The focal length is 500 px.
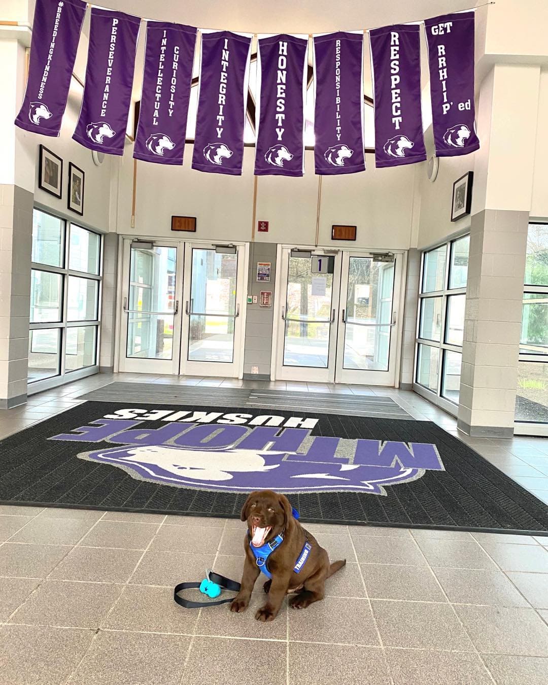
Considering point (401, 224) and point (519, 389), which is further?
point (401, 224)

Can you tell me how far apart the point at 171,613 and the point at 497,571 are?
1421mm

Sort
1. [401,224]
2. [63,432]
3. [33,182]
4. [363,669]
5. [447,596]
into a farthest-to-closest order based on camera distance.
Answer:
1. [401,224]
2. [33,182]
3. [63,432]
4. [447,596]
5. [363,669]

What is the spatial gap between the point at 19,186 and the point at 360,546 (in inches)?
179

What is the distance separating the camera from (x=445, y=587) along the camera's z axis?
2.04 m

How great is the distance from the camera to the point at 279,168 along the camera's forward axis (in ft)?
15.5

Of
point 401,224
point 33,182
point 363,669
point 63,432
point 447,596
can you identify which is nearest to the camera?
point 363,669

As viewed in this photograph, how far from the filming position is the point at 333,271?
7.69 metres

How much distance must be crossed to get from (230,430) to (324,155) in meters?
2.70

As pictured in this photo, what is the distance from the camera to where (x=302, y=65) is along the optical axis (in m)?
4.70

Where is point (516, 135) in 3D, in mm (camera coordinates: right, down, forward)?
(2241, -1908, 4602)

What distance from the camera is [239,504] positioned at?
280 cm

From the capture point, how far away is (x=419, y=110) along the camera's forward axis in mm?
4516

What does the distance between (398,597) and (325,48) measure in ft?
15.2

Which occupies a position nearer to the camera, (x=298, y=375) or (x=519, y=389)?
(x=519, y=389)

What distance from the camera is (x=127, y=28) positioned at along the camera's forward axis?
456 cm

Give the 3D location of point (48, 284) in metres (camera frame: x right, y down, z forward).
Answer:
(-2.72, -0.69, 6.00)

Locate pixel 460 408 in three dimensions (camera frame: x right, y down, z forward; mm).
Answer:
(1900, 673, 5066)

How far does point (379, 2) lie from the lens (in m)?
4.74

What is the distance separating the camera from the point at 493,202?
465 cm

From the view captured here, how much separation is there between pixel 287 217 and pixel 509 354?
13.3 ft

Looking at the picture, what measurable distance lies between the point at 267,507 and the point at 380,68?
4.31m
